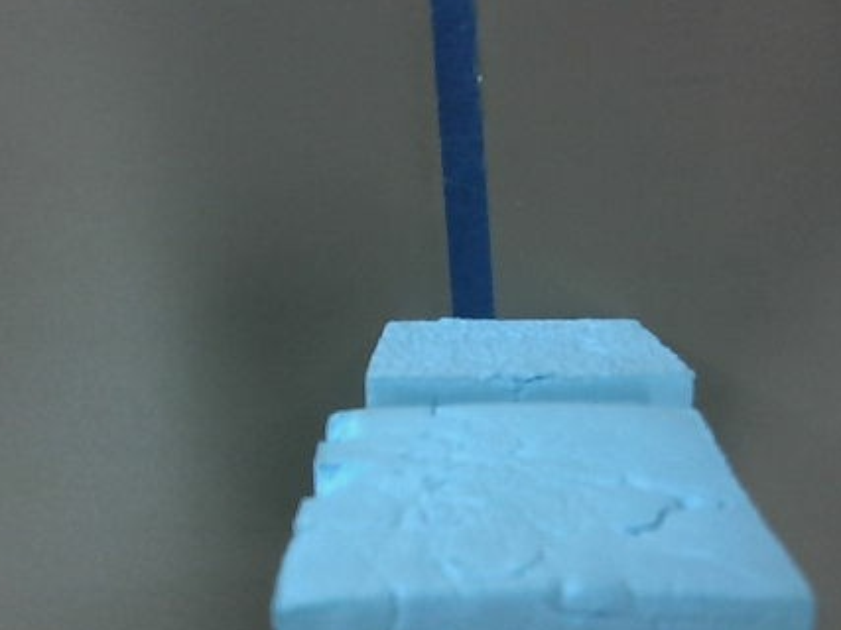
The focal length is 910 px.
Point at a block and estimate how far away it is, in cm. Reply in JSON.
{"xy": [452, 359], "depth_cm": 17.9}
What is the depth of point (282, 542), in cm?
22.9
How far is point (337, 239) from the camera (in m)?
0.214
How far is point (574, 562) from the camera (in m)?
0.109
